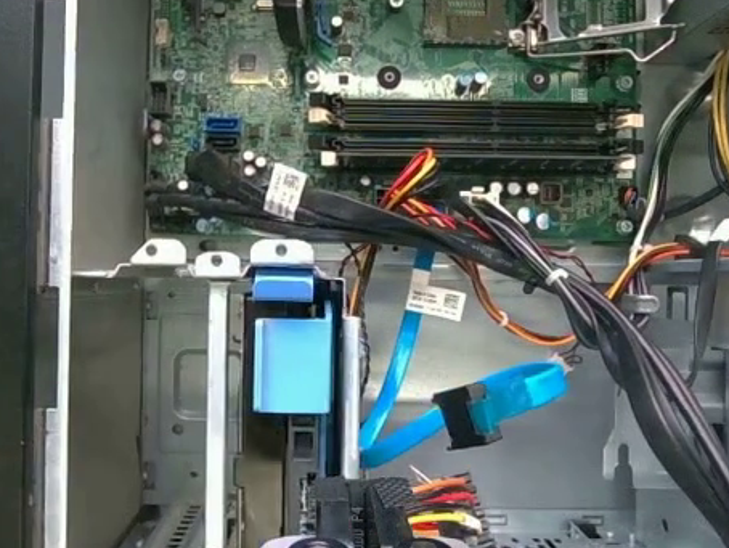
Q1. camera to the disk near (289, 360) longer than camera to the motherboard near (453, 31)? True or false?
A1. False

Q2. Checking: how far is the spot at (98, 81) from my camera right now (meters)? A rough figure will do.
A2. Somewhere near 0.23 meters.

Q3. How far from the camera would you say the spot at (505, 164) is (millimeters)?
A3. The camera is 304 millimeters from the spot at (505, 164).

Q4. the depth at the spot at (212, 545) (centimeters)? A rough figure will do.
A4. I'd say 18 centimeters.

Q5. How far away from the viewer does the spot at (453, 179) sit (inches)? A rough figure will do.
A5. I'd estimate 12 inches.

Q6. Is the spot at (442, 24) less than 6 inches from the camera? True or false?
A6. False

